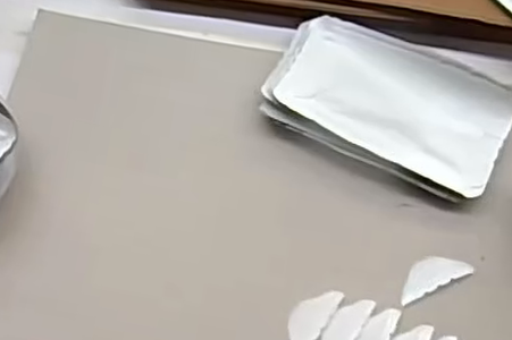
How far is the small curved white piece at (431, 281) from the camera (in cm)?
37.3
